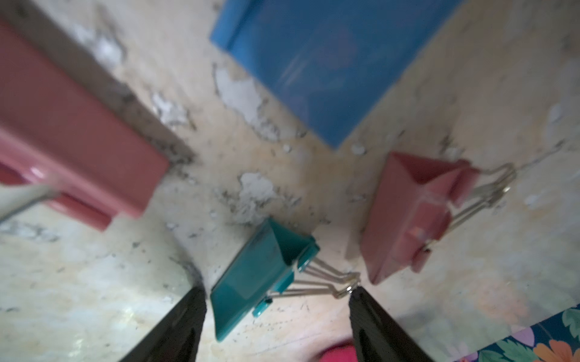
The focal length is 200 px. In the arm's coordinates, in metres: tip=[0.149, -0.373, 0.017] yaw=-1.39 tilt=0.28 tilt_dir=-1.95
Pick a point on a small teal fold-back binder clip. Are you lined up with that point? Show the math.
Small teal fold-back binder clip: pixel (238, 288)
Where the gripper would land: (277, 279)
Offset right in the image ≈ -0.018 m
Offset up in the image ≈ 0.018 m, ignoring height (the point only appears below the landing spot because of the viewpoint)
Image right, in the arm's axes = (cos(yaw), sin(yaw)) = (cos(-1.39), sin(-1.39)) = (0.180, -0.984)
Image up, in the arm's axes = (-sin(yaw), cos(yaw)) = (0.984, 0.180)
Move = offset right × image right + offset up × image up = -0.018 × (0.180, -0.984) + 0.018 × (0.984, 0.180) = (0.014, 0.021) m
Target = tip + move = (0.149, -0.373) + (0.014, 0.021) = (0.163, -0.352) m
Length of the move = √(0.014² + 0.021²) = 0.025 m
Lined up (within 0.02 m)? 0.025 ≥ 0.02, so no
